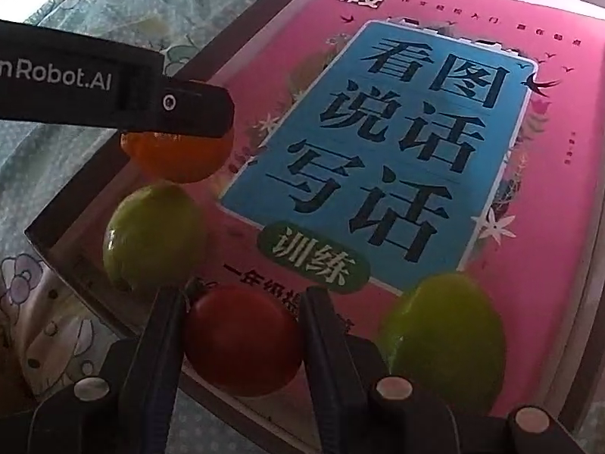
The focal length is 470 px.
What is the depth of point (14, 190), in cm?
26.5
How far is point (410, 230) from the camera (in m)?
0.184
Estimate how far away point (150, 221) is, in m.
0.175
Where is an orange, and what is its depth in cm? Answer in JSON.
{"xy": [178, 155], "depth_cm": 17.7}
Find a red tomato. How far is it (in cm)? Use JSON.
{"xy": [241, 340], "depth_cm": 10.4}
